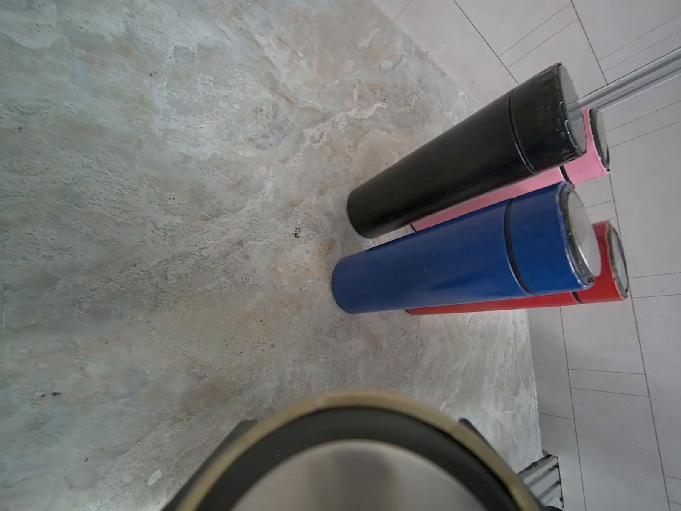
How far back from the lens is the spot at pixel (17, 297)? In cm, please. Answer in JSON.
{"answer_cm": 18.1}
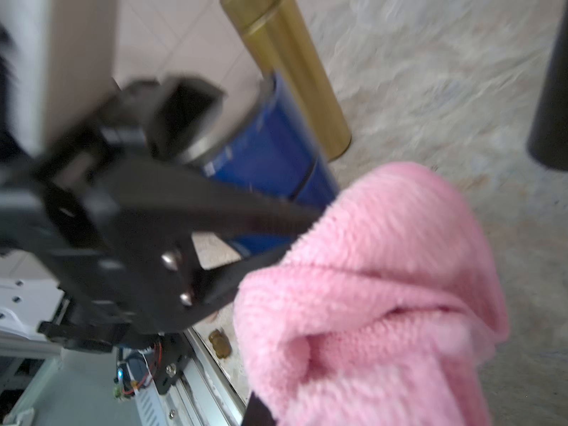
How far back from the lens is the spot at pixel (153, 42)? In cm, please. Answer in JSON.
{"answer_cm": 56.8}
